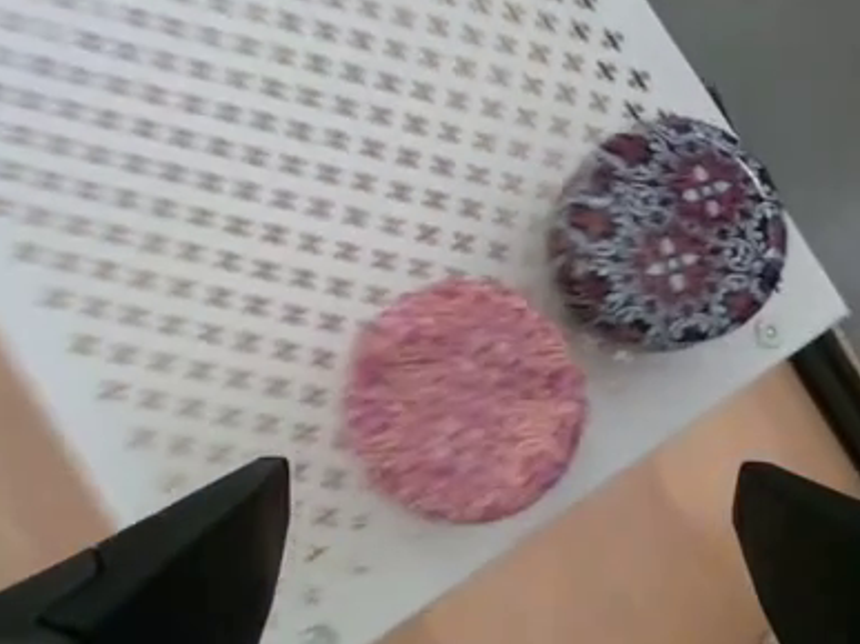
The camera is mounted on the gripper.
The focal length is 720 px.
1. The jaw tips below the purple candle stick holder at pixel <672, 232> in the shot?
Yes
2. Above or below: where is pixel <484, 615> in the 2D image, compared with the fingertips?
Below
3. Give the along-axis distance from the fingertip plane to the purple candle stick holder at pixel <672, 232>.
Approximately 9.3 cm
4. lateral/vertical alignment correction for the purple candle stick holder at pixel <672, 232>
4.6 cm right; 2.4 cm up
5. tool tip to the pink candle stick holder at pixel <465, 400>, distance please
Approximately 7.0 cm
